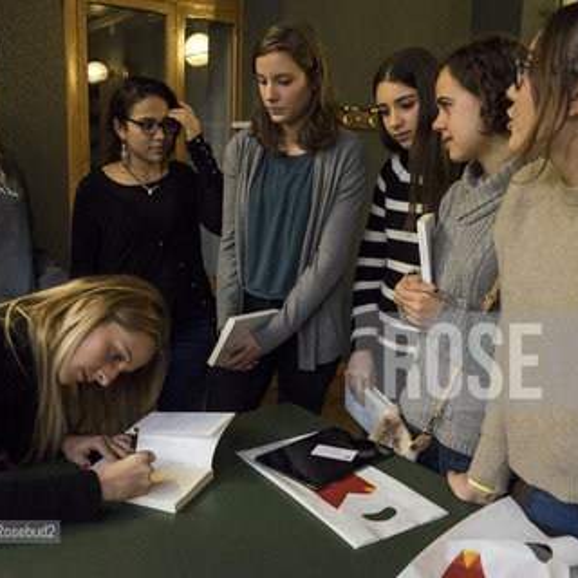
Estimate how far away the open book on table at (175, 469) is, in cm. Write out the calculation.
Opposite edges: (127, 432), (224, 432)
True span ≈ 17.9 cm
Span in pixels = 224 − 127 = 97 px
Focal length ≈ 650 px
Distance = focal length × true span ÷ span in pixels = 650 × 17.9 ÷ 97 = 119.9 cm
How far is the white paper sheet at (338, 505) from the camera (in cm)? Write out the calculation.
Opposite edges: (238, 453), (446, 514)
True span ≈ 36.4 cm
Span in pixels = √((446 − 238)² + (514 − 453)²) = 217 px
Distance = focal length × true span ÷ span in pixels = 650 × 36.4 ÷ 217 = 109.0 cm
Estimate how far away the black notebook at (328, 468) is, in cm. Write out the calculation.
Opposite edges: (254, 459), (386, 454)
True span ≈ 25.4 cm
Span in pixels = √((386 − 254)² + (459 − 454)²) = 132 px
Distance = focal length × true span ÷ span in pixels = 650 × 25.4 ÷ 132 = 125.1 cm
